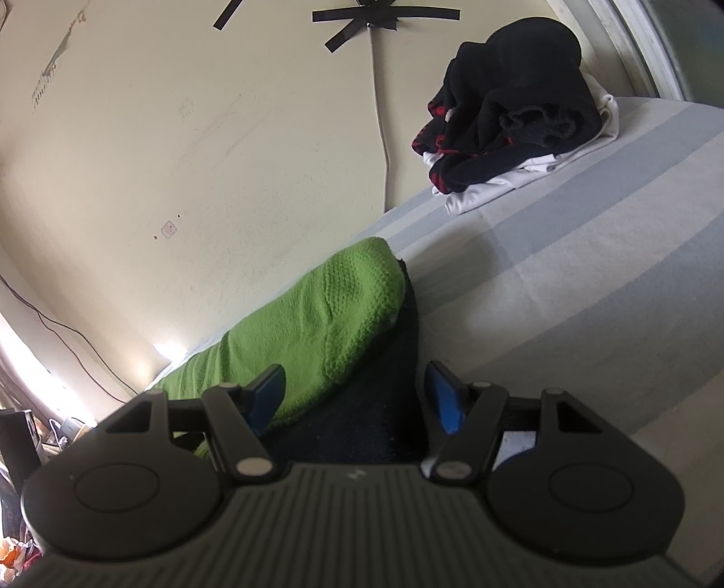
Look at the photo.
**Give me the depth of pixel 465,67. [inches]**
roughly 11.5 in

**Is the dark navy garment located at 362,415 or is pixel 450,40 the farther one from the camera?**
pixel 450,40

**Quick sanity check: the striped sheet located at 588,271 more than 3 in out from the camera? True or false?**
true

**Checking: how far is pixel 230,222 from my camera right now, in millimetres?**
roughly 538 mm

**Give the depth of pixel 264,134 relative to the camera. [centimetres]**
roughly 45.9 cm

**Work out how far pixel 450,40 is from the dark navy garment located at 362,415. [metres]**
roughly 0.485 m

